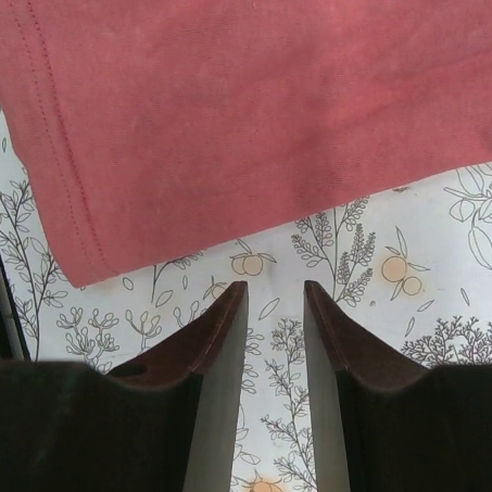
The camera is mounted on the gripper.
Question: In the left-right direction, how far is the fabric @ (192, 111) from the fingers?
Answer: left: 32 mm

Question: I need the approach-axis distance from the fingertips to the fabric @ (192, 111).
Answer: 62 mm

